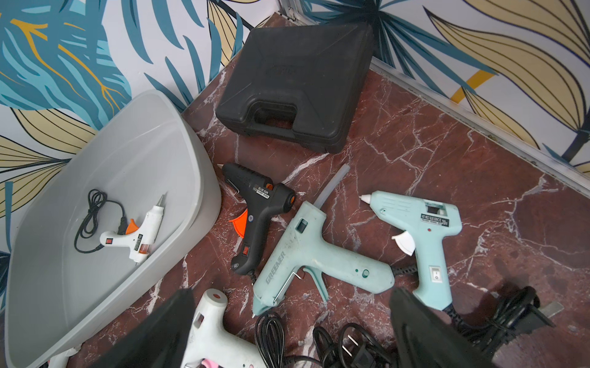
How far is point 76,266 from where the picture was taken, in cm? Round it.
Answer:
47 cm
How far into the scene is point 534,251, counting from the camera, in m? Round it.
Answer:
0.23 m
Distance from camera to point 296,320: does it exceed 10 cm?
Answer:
Yes
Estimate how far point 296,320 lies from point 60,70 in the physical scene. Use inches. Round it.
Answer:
22 in
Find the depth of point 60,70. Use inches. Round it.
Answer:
15 in
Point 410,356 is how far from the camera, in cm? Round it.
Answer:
8 cm
